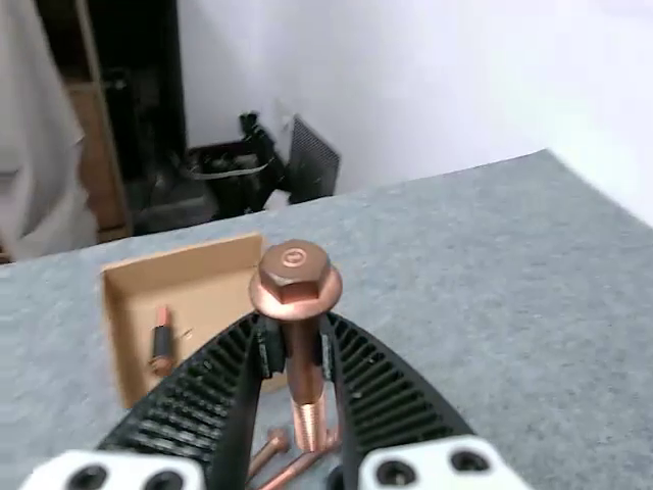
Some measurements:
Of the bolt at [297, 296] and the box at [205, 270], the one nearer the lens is the bolt.
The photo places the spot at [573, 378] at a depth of 41.9cm.
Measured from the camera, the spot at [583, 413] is 39.1cm away.
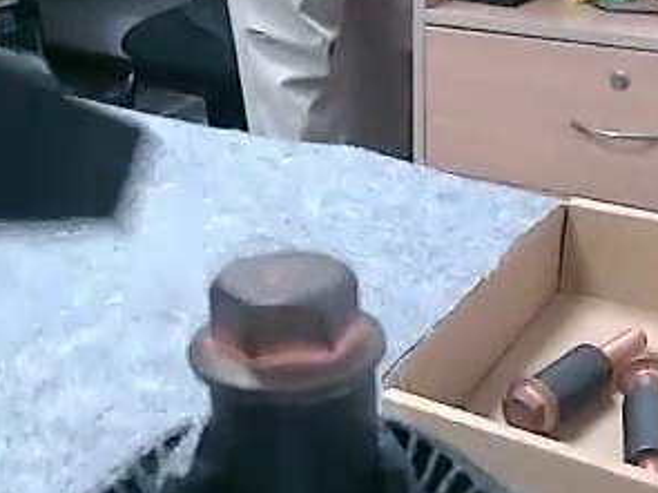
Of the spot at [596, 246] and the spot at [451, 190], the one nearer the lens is the spot at [596, 246].
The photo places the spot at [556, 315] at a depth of 39.4cm.
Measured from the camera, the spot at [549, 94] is 99.5cm away.
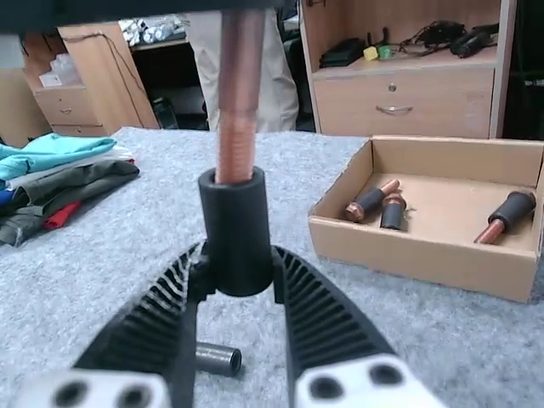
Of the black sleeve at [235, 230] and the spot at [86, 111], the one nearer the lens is the black sleeve at [235, 230].
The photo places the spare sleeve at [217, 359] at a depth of 24.9cm.
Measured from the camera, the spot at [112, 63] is 149.8cm away.
